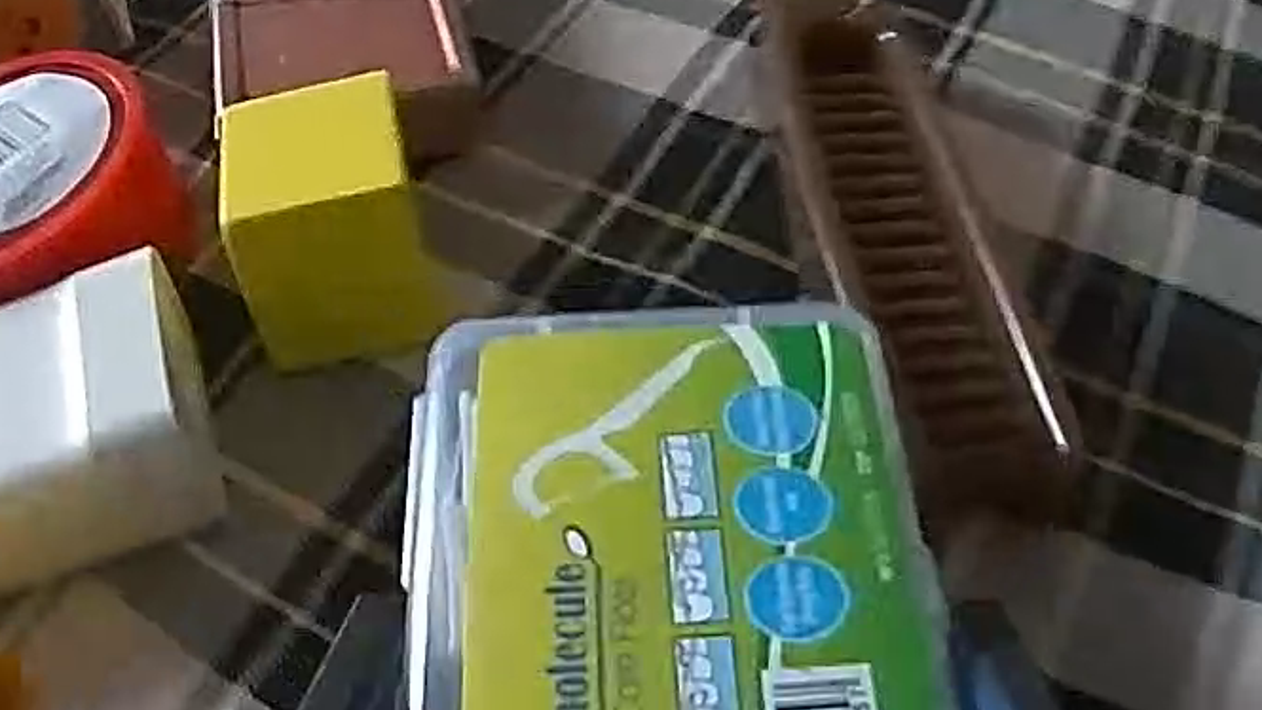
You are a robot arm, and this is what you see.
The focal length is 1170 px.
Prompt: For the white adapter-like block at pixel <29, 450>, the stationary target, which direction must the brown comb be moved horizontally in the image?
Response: Left

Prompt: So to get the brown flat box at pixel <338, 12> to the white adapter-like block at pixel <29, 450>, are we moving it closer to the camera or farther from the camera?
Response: Closer

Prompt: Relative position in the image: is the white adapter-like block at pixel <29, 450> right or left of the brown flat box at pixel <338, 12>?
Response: Left

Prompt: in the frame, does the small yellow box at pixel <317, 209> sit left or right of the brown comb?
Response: Left

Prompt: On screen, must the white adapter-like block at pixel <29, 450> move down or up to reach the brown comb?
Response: Up

